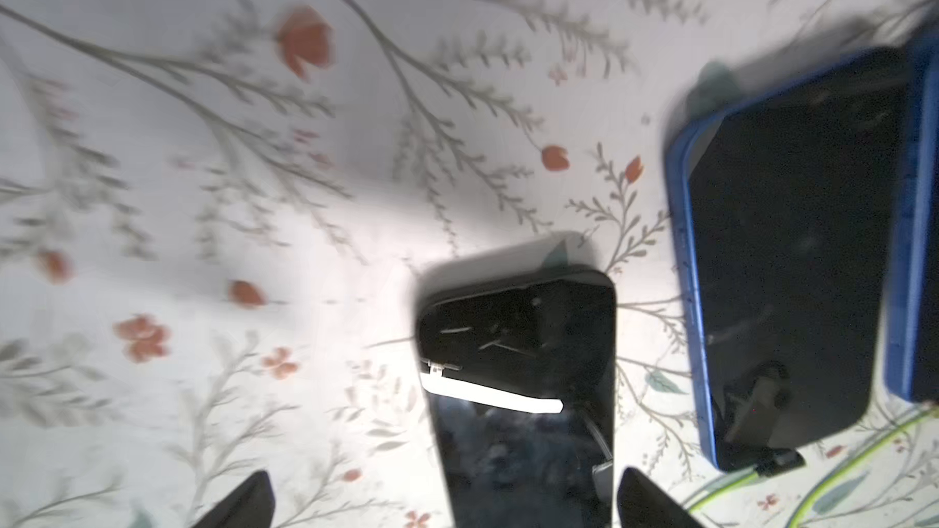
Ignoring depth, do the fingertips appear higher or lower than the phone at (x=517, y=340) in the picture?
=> In the picture, the fingertips appear lower than the phone at (x=517, y=340).
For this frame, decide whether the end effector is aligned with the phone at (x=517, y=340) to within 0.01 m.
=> no
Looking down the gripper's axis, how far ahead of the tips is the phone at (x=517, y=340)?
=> Roughly 0.041 m ahead of the tips.
